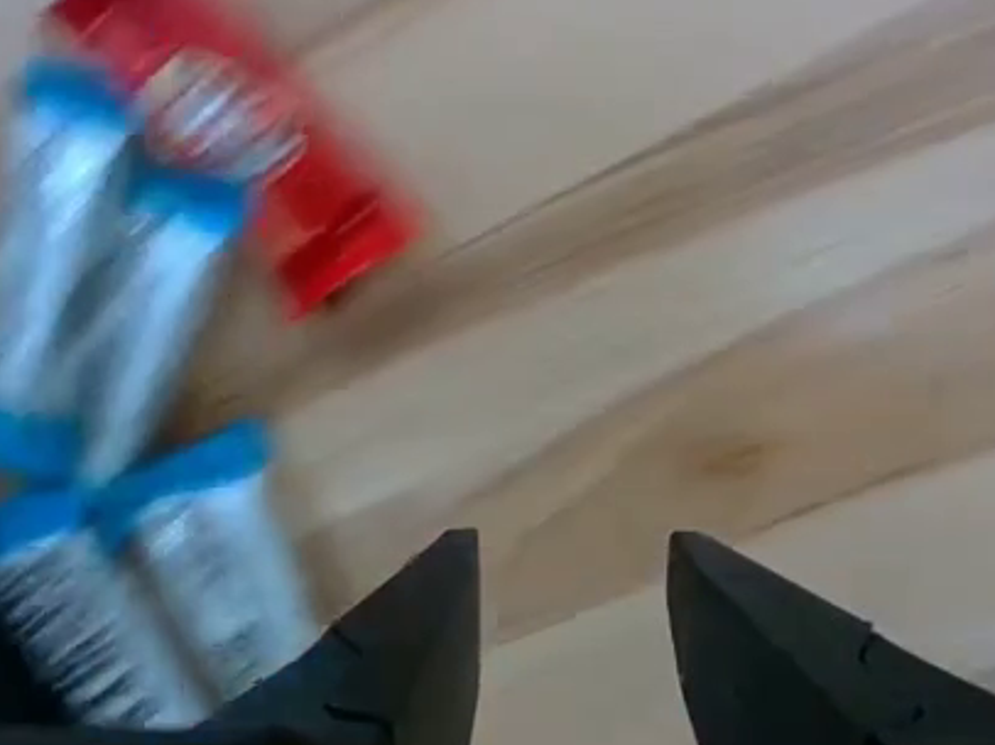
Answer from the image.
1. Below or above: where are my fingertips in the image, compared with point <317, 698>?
above
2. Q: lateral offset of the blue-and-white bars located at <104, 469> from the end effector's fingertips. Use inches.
4.1 inches to the left
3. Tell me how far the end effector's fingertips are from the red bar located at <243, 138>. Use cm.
12.1 centimetres
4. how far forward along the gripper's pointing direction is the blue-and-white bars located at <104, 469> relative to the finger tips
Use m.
0.074 metres
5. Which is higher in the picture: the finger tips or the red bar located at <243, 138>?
the red bar located at <243, 138>
